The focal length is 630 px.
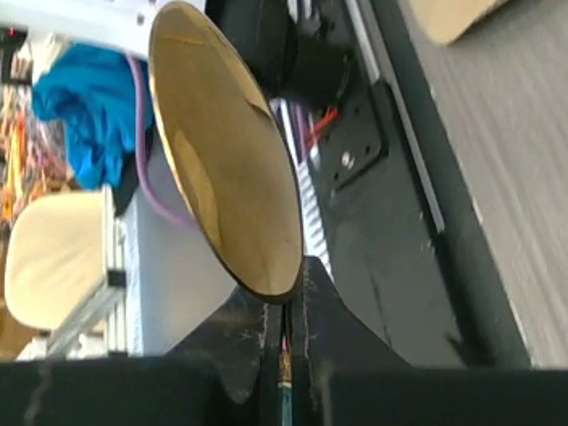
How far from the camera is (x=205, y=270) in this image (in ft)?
2.32

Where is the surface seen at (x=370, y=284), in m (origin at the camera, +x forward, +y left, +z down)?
(0.480, -0.066, 0.054)

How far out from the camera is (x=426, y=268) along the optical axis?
43.7cm

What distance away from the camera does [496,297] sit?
1.300ft

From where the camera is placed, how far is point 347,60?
53.8 centimetres

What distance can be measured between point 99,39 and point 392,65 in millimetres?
230

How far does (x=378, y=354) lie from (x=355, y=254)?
1.366 ft

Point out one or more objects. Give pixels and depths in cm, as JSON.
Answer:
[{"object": "bowl", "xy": [225, 170], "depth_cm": 11.7}]

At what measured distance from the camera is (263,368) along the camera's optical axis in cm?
7.9

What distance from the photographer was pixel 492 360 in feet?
1.28

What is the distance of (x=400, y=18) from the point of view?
51.5cm

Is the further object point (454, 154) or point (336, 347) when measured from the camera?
point (454, 154)

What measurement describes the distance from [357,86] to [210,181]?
0.43 meters

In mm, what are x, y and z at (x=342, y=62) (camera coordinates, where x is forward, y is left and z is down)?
(532, -50, -128)

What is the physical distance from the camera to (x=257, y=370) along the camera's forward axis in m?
0.08

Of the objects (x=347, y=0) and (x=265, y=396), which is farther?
(x=347, y=0)

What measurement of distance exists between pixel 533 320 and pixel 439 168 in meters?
0.13

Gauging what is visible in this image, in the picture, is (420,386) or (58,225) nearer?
(420,386)
